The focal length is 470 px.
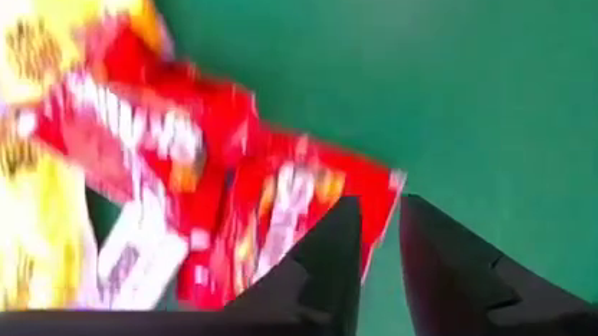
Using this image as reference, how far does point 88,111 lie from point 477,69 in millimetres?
149

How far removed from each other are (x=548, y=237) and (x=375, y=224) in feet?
0.23

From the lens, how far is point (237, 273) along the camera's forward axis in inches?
7.56

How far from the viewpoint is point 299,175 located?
0.589 ft

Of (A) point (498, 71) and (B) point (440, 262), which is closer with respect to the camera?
(B) point (440, 262)

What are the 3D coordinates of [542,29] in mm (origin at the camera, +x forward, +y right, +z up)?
(170, 95, 54)

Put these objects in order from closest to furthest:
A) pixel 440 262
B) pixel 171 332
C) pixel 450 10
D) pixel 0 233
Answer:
1. pixel 171 332
2. pixel 440 262
3. pixel 450 10
4. pixel 0 233

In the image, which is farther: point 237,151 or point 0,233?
point 0,233

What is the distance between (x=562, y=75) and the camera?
0.562 feet

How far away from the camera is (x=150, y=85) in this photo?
17.3 cm

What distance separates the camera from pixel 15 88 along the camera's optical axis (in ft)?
0.63

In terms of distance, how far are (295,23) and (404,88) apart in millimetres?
50

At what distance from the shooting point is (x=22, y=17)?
7.39 inches

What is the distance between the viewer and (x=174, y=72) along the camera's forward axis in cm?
18.3

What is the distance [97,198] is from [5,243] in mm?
39

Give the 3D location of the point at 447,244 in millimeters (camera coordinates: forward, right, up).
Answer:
(77, 25, -13)

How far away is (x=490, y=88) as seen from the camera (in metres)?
0.18

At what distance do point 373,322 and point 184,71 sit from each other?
12.7cm

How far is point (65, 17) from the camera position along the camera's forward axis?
0.19 metres

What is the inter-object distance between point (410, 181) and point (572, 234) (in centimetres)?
6.9

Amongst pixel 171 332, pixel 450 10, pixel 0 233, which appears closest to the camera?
pixel 171 332

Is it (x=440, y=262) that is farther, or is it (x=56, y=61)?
(x=56, y=61)

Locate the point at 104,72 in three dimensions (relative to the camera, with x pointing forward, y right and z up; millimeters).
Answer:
(175, -71, 35)
